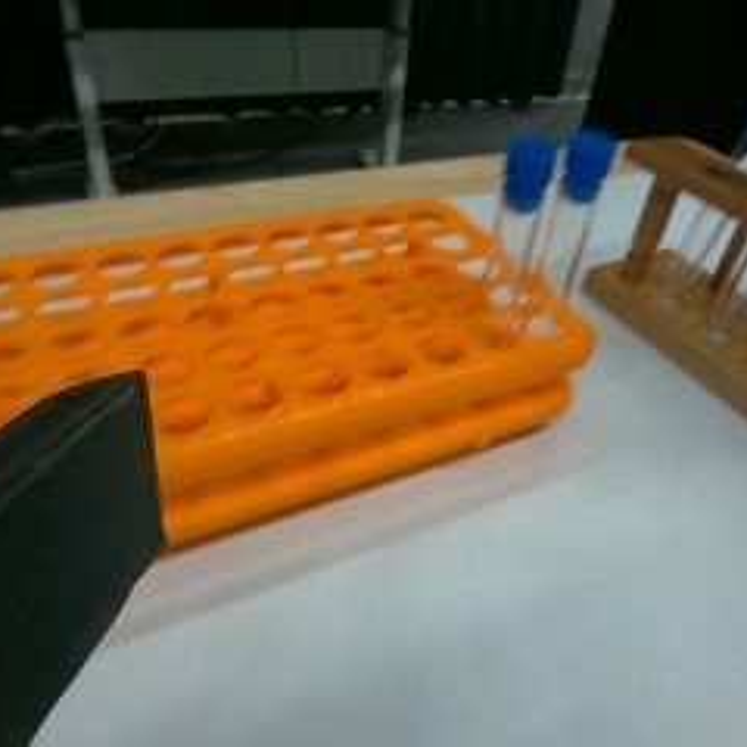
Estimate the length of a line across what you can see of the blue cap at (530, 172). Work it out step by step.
True size ≈ 2.1 cm
Endpoints: (530, 138), (530, 210)
Size in pixels = 210 − 138 = 72 px
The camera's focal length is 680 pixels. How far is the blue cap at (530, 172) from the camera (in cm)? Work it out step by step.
Depth = focal length × true size ÷ size in pixels = 680 × 2.1 ÷ 72 = 19.8 cm
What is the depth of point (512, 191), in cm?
21.0
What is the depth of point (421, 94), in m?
2.371
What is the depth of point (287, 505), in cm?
23.9
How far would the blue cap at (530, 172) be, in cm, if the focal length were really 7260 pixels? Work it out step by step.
Depth = focal length × true size ÷ size in pixels = 7260 × 2.1 ÷ 72 = 211.8 cm
